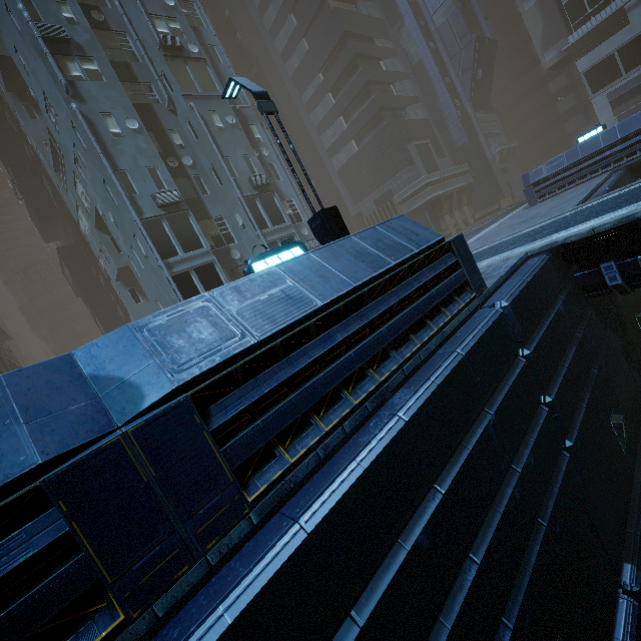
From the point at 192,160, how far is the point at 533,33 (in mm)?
43169

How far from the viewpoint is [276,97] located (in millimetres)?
37156

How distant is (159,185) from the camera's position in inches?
667

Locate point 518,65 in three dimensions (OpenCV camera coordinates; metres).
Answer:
(29.12, -37.53, 47.19)

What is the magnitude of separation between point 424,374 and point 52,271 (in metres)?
67.0

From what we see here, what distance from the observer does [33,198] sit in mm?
27141

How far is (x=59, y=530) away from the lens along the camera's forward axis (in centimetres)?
210

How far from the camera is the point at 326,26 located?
32.7 metres

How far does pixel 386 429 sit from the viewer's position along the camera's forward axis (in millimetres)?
3383

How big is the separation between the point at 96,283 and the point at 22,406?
31.6m

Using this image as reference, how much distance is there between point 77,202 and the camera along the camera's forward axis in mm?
22078

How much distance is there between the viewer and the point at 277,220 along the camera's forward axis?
20859mm

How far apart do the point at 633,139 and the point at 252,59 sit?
1507 inches

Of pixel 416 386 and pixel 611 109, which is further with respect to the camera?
pixel 611 109

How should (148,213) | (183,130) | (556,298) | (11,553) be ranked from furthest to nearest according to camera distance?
(183,130), (148,213), (556,298), (11,553)

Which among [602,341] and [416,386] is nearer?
[416,386]

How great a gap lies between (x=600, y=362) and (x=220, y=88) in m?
24.0

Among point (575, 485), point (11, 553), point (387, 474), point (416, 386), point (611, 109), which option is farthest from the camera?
point (611, 109)

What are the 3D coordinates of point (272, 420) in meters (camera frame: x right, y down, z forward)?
(-0.46, 0.96, 3.08)

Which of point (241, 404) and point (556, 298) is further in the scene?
point (556, 298)

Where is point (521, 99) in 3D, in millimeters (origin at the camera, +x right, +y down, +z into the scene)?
(31054, -34152, 49562)

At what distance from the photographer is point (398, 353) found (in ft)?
14.3

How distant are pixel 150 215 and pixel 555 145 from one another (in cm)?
5939
